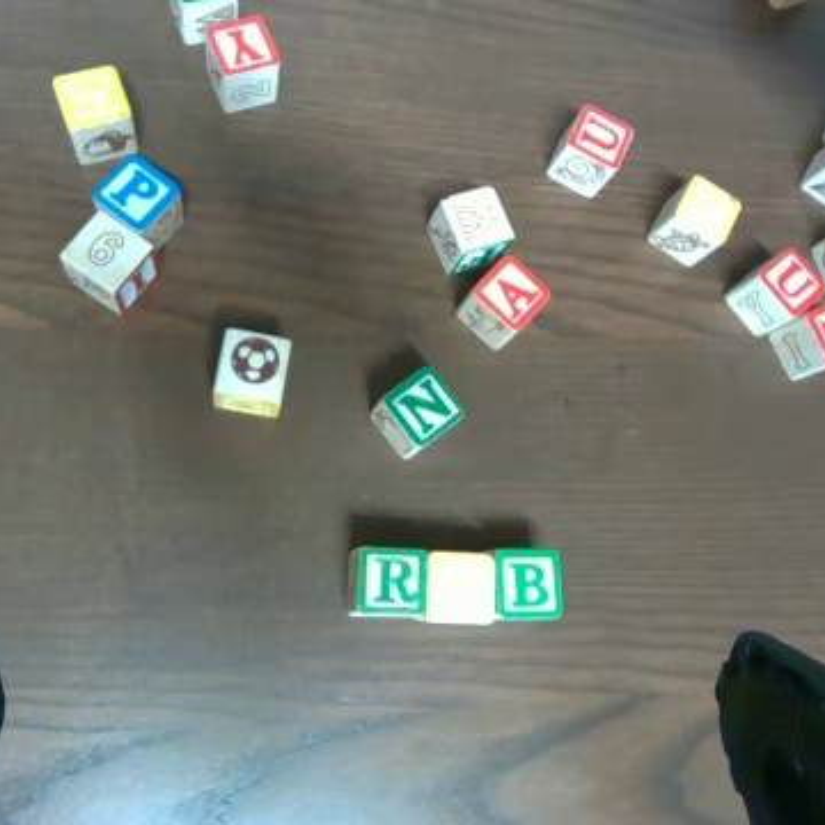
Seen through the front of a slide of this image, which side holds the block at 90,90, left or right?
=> left
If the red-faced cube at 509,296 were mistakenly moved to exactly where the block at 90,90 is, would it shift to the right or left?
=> left
